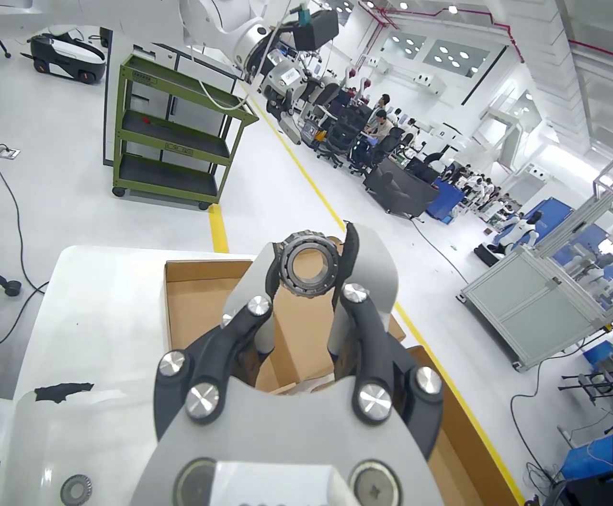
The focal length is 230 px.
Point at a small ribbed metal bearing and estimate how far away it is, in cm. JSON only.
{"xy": [300, 241], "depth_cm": 12.2}
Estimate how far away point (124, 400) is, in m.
0.358
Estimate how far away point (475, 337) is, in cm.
214.3
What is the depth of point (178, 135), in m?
1.407
